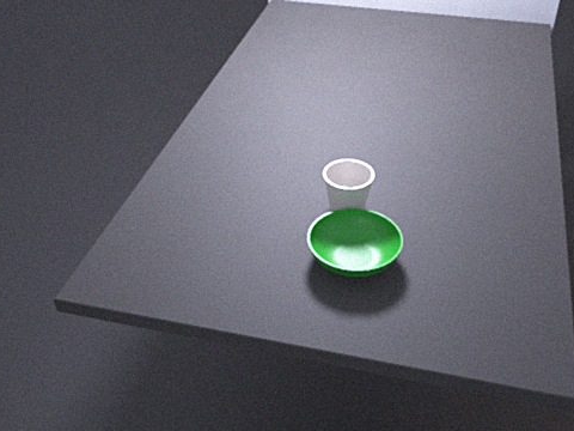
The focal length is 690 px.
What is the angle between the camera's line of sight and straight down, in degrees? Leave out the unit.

51

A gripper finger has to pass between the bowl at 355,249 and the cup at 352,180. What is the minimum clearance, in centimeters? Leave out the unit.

1.8

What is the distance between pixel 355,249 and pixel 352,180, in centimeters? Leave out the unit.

15.9

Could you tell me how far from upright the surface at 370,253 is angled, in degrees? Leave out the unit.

89

